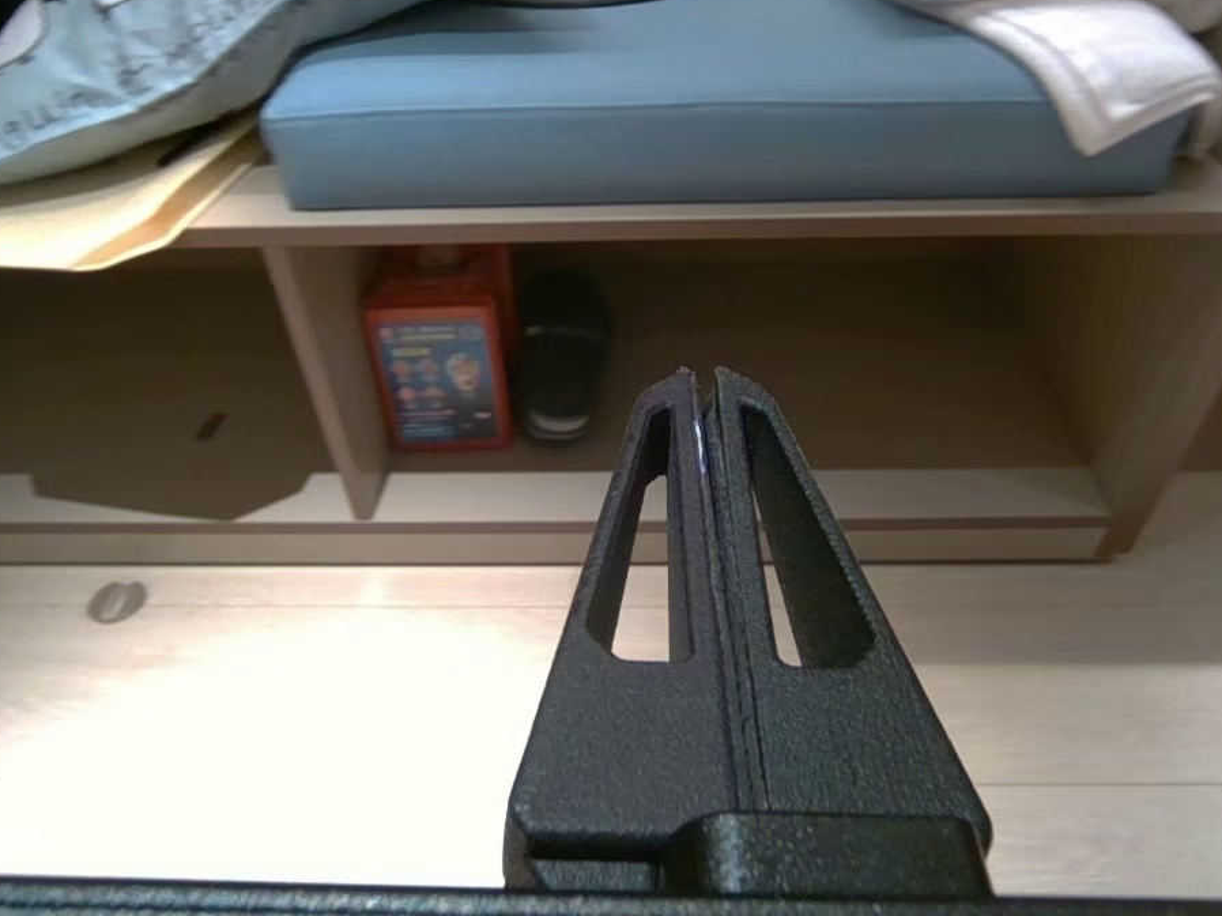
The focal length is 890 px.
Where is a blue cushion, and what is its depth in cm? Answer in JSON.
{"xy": [764, 87], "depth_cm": 66.8}
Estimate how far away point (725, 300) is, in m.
1.195
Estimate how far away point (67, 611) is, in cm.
95.5
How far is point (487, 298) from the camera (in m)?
0.903
